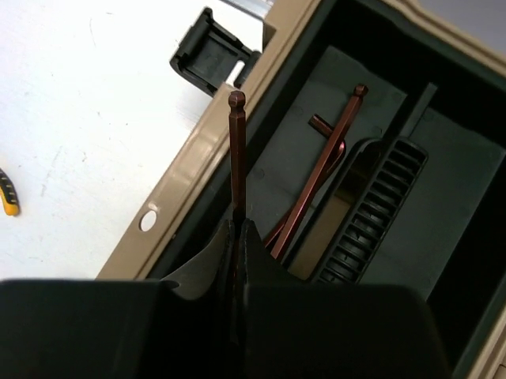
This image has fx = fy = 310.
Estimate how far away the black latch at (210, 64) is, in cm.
24.0
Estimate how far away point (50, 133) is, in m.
0.372
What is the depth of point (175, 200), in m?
0.195
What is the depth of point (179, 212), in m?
0.195
